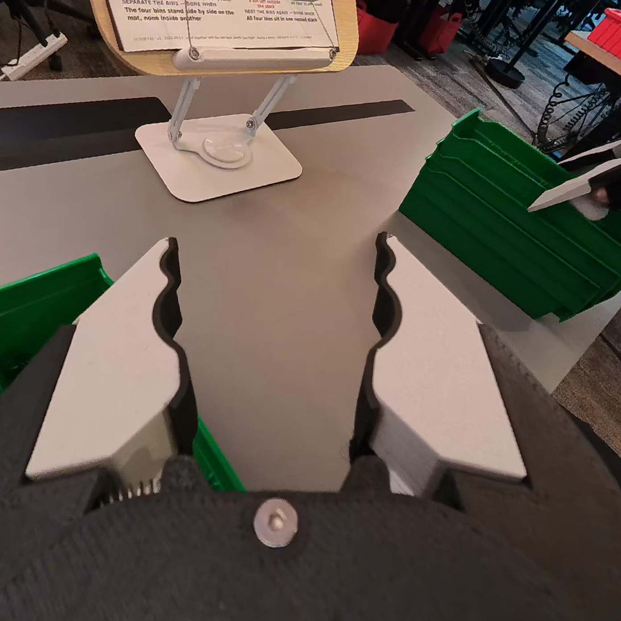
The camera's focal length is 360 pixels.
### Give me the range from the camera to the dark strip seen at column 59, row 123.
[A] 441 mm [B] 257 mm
[A]

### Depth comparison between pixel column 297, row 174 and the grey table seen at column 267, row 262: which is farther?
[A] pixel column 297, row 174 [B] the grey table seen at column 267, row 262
[A]

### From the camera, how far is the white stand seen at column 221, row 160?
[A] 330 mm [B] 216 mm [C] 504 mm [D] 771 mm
[C]

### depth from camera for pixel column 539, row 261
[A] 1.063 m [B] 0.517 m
[B]

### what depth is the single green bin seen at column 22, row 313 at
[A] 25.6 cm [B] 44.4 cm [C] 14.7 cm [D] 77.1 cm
[A]

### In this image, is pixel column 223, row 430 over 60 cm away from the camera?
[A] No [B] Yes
[A]

